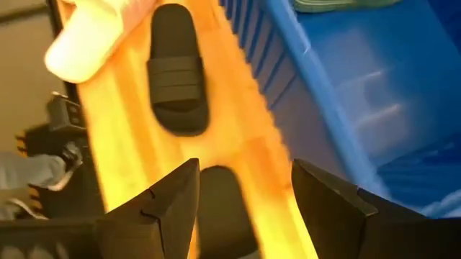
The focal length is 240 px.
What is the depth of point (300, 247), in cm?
36.3
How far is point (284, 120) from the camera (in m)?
0.340
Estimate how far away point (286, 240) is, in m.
0.364
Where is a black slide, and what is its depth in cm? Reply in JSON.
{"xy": [175, 64], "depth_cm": 35.1}
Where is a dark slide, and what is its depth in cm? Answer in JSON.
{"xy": [226, 234], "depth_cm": 33.7}
